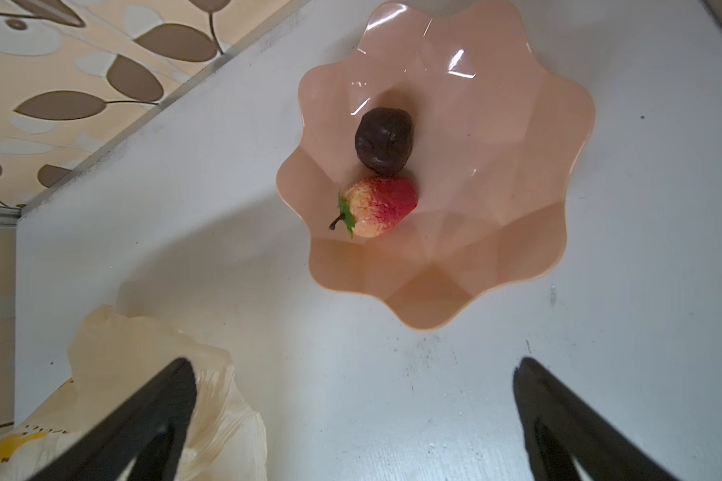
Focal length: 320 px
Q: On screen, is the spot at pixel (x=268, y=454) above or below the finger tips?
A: below
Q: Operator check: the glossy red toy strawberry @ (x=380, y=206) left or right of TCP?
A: right
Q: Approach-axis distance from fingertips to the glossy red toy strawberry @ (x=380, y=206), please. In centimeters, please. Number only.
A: 18.3
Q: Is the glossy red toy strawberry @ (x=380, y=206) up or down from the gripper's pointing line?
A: down
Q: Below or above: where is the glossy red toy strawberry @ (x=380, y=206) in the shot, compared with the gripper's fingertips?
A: above
